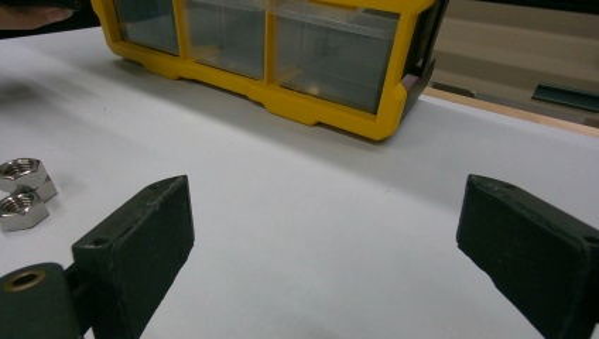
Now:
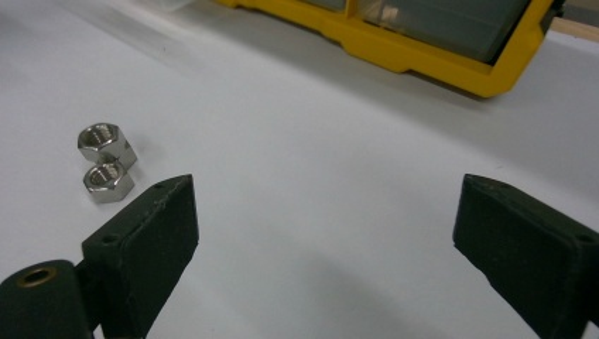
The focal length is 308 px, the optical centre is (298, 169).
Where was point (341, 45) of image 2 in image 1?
[263, 106]
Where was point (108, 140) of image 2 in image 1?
[26, 171]
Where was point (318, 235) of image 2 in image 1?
[222, 248]
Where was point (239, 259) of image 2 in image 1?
hidden
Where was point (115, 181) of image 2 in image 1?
[26, 208]
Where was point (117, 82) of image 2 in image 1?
[52, 133]
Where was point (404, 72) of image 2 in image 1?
[315, 125]
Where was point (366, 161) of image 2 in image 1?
[274, 190]
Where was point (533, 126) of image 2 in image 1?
[416, 161]
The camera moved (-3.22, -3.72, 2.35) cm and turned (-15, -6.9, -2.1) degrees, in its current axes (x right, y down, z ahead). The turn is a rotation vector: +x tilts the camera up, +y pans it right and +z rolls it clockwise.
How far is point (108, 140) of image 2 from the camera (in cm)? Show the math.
In image 1: (26, 171)
Lens distortion: small
Without the rotation = (26, 171) rotated by (15, 6.9, 2.1) degrees = (79, 83)
Disparity in y = 83 − 140 = -57 px
Pixels from centre = 83 − 169 = -86 px
Depth = (focal length × move down − pixels from centre × move ahead) ÷ disparity = (308 × (-3.72) − (-86) × 2.35) ÷ (-57) = (-1145.76 − (-202.1)) ÷ (-57) = -943.66 ÷ (-57) = 16.6 cm
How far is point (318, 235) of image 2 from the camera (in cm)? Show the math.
In image 1: (222, 248)
Lens distortion: small
Without the rotation = (222, 248) rotated by (15, 6.9, 2.1) degrees = (261, 163)
Disparity in y = 163 − 235 = -72 px
Pixels from centre = 163 − 169 = -6 px
Depth = (focal length × move down − pixels from centre × move ahead) ÷ disparity = (308 × (-3.72) − (-6) × 2.35) ÷ (-72) = (-1145.76 − (-14.1)) ÷ (-72) = -1131.66 ÷ (-72) = 15.7 cm
